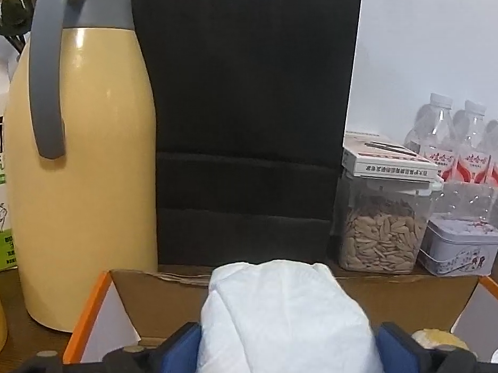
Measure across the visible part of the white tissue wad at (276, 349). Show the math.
Physical size ≈ 6.1 cm
Edges: (200, 344), (378, 356)
Apparent size = √((378 − 200)² + (356 − 344)²) = 178 px
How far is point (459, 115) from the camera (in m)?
0.54
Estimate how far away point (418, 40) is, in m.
0.50
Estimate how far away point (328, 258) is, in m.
0.49
